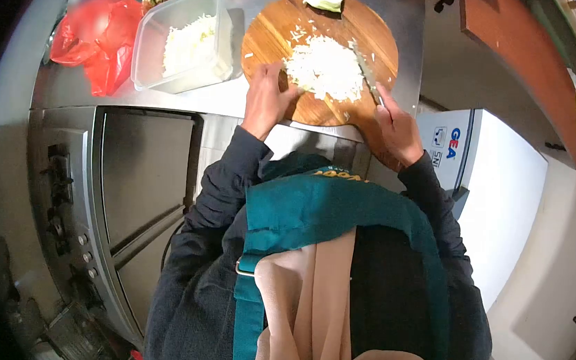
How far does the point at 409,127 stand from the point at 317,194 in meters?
0.187

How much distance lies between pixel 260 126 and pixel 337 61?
0.207m

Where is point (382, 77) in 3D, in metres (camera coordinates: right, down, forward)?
(0.185, -0.207, 0.361)

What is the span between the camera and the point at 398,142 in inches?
11.56

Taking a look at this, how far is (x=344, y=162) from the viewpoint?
1.215 m

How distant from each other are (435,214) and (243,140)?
0.327 meters

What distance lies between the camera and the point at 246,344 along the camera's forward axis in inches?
4.92

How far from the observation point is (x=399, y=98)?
0.388 m

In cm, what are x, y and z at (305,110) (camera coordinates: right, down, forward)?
(3.0, -12.9, 38.0)

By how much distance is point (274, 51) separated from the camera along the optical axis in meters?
0.362

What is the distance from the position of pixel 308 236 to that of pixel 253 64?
339 millimetres

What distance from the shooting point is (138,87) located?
0.306m

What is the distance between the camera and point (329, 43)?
0.349 meters

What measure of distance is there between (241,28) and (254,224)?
41.6 cm

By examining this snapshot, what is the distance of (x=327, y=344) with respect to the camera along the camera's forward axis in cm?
10.7

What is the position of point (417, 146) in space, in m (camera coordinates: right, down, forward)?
(0.202, -0.054, 0.288)

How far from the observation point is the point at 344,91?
1.204 feet
